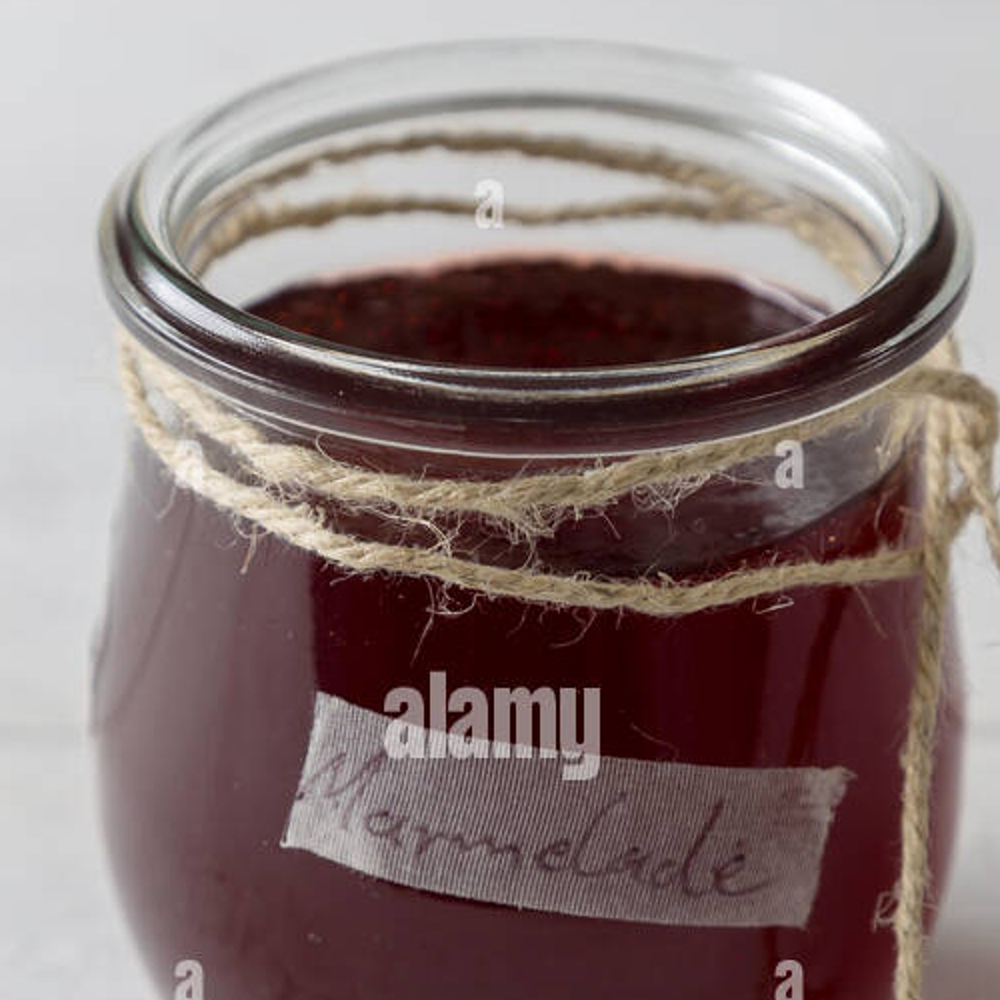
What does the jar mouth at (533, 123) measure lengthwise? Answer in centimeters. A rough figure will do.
roughly 7 centimeters
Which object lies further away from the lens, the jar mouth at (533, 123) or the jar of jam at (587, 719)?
the jar mouth
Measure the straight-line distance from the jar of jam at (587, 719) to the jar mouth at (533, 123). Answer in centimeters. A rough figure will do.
roughly 7 centimeters
